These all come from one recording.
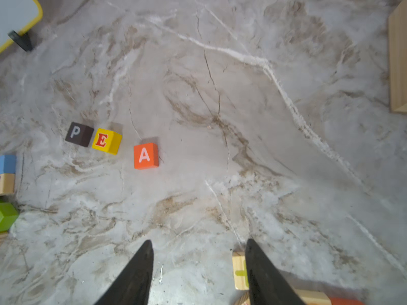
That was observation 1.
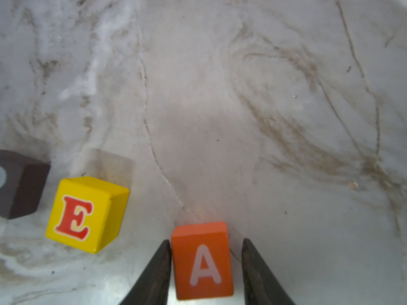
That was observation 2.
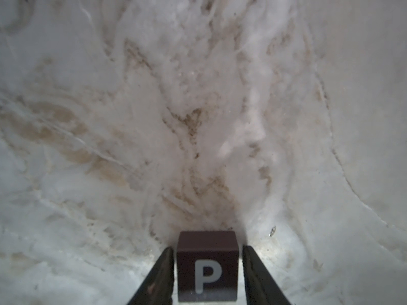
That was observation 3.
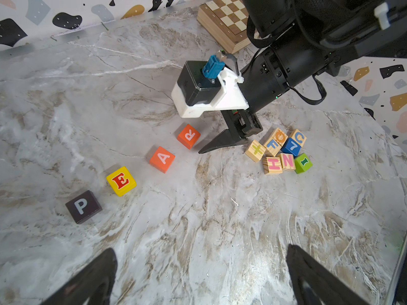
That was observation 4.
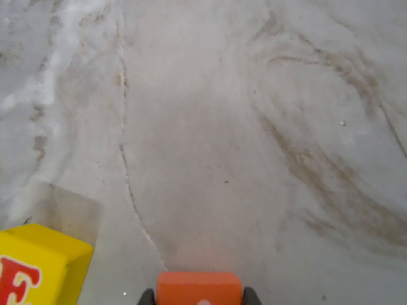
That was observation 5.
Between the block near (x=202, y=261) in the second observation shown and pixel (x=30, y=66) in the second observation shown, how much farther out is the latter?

2.8 centimetres

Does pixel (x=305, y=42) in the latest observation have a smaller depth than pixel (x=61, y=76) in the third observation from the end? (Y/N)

N

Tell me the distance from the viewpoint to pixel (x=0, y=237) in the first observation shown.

24.9 centimetres

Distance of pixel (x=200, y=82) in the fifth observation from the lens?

11.1 centimetres

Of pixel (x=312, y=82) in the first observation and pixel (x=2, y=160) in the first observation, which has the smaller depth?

Pixel (x=312, y=82) in the first observation

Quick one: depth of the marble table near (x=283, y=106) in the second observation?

10.1 centimetres

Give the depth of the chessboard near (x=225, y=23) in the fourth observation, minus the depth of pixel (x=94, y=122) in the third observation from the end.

32.0 centimetres

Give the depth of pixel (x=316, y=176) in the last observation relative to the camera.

10.5 centimetres

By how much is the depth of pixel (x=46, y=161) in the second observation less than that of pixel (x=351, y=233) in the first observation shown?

7.5 centimetres

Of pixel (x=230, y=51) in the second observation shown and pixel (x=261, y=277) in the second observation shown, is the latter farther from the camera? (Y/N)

N

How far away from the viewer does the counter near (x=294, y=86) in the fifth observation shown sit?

10.9 centimetres

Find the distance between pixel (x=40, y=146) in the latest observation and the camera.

11.1 centimetres

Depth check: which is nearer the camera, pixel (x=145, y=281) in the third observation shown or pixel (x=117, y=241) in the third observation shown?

Pixel (x=145, y=281) in the third observation shown

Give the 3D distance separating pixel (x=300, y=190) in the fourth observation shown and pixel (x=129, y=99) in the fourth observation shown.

36.0 centimetres

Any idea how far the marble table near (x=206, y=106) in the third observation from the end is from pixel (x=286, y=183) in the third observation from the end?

5.4 centimetres

